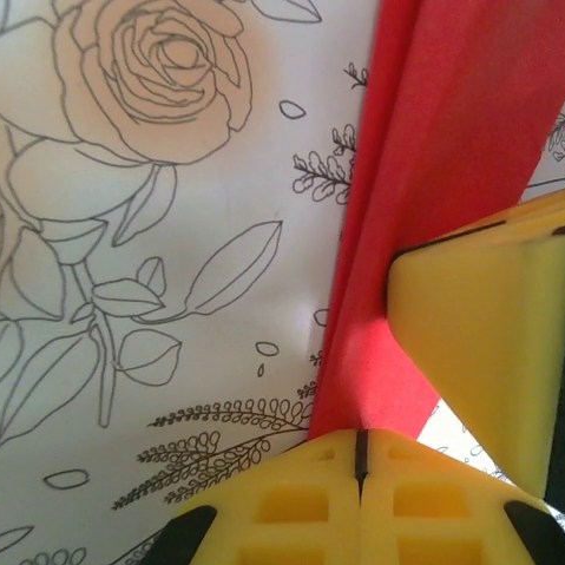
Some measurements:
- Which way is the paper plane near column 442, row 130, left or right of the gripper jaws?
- To reach the paper plane near column 442, row 130, the hand has to go right.
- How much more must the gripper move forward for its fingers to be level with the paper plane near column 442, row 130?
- Looking down the gripper's axis, the fingertips are behind the paper plane near column 442, row 130 by 0.9 in.
